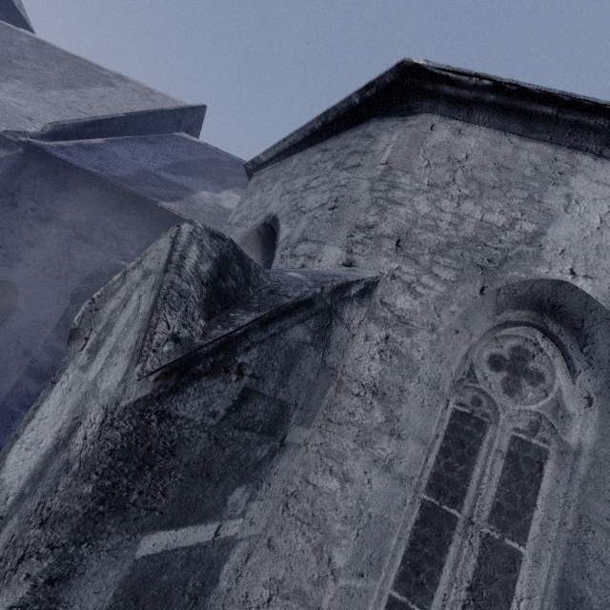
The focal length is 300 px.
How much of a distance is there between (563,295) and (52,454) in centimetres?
286

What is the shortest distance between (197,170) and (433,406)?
403 inches

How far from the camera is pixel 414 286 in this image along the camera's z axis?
7.01 ft

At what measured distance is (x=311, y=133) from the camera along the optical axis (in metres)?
3.50

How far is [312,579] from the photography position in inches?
66.0

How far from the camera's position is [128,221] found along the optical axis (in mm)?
7445

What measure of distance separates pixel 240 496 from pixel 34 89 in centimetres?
1363

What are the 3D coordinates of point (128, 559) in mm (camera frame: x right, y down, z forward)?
(-632, 911, 1090)

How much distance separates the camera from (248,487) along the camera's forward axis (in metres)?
1.53

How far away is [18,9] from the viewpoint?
15375 millimetres

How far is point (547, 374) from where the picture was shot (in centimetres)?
213

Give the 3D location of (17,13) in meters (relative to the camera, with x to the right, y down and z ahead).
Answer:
(-14.71, -14.91, 15.62)

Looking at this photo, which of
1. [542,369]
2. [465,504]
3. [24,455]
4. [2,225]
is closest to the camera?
[24,455]

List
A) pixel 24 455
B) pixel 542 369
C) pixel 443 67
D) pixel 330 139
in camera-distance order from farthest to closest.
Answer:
pixel 330 139 > pixel 443 67 > pixel 542 369 > pixel 24 455

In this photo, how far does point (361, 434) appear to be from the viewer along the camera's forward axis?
188 cm

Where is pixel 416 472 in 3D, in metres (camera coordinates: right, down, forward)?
(0.72, 1.08, 1.97)

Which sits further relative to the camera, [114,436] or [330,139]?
[330,139]

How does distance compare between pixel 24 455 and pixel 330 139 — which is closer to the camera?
pixel 24 455

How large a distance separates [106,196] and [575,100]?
8813 millimetres

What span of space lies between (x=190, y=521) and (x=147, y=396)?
672 millimetres

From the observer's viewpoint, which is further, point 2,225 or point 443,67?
point 2,225

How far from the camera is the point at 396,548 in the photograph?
189cm

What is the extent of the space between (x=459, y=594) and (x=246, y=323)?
6.84ft
